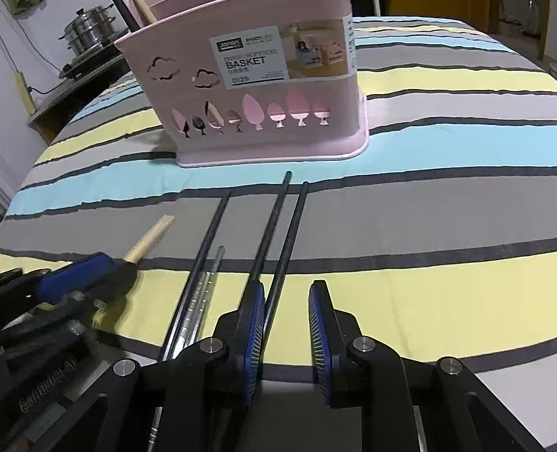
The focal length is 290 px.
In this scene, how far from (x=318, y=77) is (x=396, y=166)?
6.8cm

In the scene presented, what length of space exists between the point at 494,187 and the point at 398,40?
24.9cm

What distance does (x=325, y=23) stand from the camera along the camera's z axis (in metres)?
0.110

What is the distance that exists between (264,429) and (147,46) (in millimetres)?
204

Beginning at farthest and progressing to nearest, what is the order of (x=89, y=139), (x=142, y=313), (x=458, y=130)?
(x=89, y=139) → (x=458, y=130) → (x=142, y=313)

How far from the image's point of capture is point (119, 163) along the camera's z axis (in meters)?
0.240

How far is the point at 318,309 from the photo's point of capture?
99mm

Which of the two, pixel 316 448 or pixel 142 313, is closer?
pixel 316 448

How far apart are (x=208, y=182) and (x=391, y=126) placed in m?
0.131

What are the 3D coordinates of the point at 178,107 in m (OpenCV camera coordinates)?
(-0.066, -0.078, 0.171)

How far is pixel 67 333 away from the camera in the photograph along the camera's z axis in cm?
8.5

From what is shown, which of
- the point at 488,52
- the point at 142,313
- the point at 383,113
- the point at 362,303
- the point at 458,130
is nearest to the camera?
the point at 362,303

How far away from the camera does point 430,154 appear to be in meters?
0.154

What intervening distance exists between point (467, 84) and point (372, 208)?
17.0 cm

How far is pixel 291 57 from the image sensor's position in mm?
129

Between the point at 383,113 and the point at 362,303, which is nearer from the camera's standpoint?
the point at 362,303

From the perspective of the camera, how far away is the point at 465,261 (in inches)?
4.45

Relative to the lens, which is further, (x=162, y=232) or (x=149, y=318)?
(x=162, y=232)

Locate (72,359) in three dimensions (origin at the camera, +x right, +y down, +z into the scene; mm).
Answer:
(-78, 51, 79)

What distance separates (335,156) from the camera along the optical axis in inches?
6.82

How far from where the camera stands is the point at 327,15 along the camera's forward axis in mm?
106

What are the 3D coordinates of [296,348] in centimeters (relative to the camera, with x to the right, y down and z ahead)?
(0.8, 5.2, 11.3)

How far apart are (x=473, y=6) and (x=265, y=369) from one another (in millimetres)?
2118
